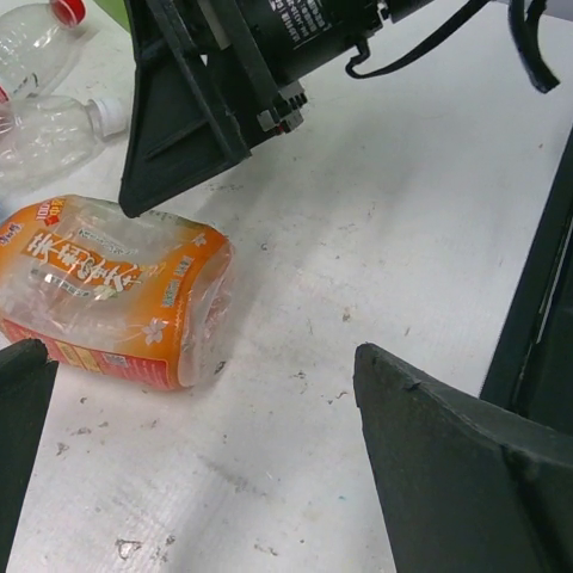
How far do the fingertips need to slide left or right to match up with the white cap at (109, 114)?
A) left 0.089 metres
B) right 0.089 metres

A)

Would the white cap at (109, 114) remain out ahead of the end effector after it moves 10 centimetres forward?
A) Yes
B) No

A)

